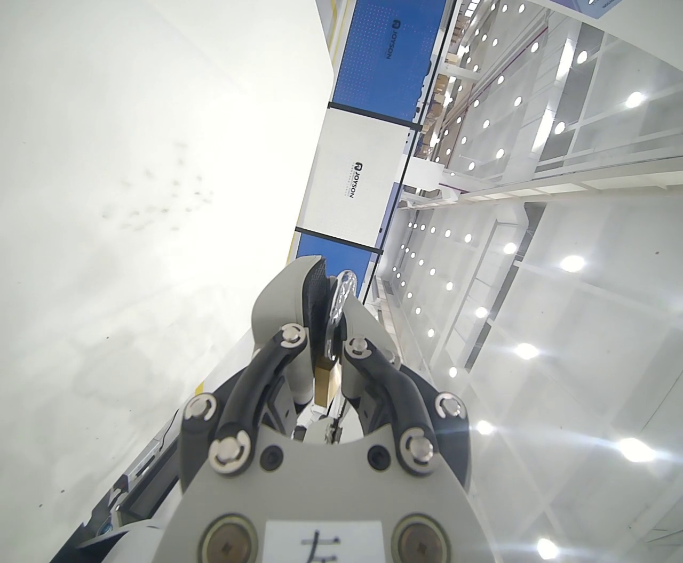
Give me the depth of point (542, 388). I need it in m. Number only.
5.358
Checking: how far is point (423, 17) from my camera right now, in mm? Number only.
2281
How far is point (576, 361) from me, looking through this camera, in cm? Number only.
490.1
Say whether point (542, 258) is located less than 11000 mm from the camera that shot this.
yes
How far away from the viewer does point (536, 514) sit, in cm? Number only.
472.6
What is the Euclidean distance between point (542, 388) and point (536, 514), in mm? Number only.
2579
